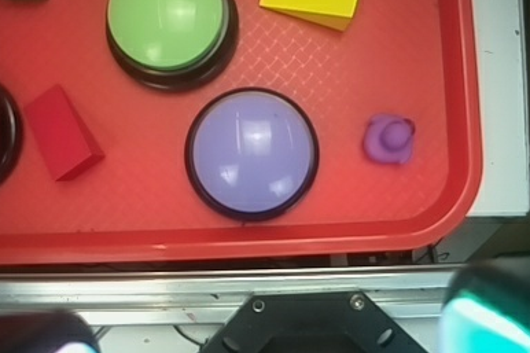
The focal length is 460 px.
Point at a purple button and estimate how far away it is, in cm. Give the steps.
Pixel: (253, 149)
Endpoints: (187, 155), (316, 155)
Span in pixels = 316 - 187 = 129 px
True span ≈ 7.6 cm
Distance from the camera = focal length · true span / span in pixels = 460 · 7.6 / 129 = 27.1 cm
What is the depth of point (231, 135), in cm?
26.0
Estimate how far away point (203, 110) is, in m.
0.273
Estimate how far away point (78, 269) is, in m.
0.284
